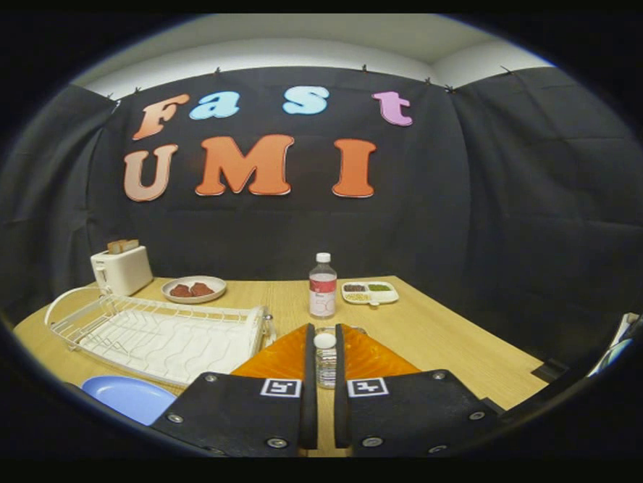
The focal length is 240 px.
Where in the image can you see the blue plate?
[129, 397]

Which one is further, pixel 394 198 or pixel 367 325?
pixel 394 198

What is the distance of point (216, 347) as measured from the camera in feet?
1.188

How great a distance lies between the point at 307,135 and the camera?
2.513 ft

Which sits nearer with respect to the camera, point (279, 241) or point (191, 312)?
point (191, 312)

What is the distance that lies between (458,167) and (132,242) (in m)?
1.292

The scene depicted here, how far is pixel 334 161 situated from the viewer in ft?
2.594

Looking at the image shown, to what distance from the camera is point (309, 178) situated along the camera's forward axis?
30.90 inches

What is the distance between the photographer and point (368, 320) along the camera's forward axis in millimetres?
513

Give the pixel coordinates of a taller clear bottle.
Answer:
(323, 286)

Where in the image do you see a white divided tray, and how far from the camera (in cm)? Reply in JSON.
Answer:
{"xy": [369, 292], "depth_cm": 65.9}

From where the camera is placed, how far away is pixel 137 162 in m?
0.678

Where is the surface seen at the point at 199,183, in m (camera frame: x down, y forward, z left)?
(-0.234, 0.732, 0.426)

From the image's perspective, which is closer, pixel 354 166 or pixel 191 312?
pixel 191 312

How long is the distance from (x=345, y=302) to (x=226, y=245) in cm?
45.6

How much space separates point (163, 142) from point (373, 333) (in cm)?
100.2

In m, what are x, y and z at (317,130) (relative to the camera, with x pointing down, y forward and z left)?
(-0.459, 0.769, 0.012)

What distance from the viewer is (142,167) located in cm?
68.6

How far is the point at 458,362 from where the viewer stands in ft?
1.035

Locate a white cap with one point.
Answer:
(325, 341)

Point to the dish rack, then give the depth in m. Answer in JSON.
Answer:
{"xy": [159, 334], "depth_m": 0.366}

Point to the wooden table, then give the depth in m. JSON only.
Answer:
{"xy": [427, 330], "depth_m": 0.455}

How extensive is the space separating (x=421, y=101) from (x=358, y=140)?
0.429m
